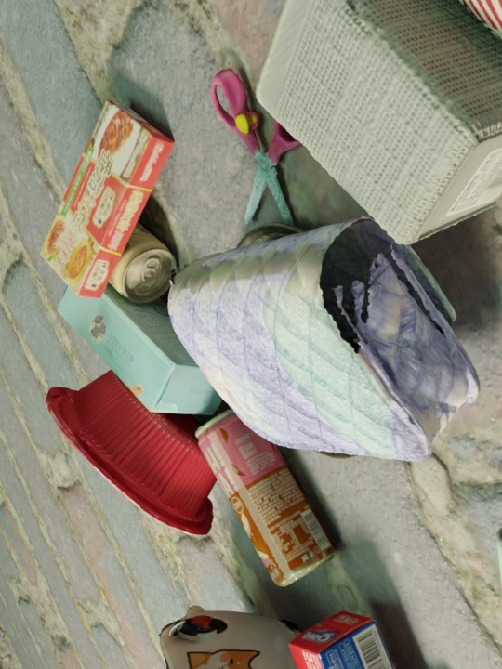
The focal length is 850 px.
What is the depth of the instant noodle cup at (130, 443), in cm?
77.7
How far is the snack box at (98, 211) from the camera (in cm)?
72.3
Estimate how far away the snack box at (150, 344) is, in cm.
76.5
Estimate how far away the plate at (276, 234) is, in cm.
61.3
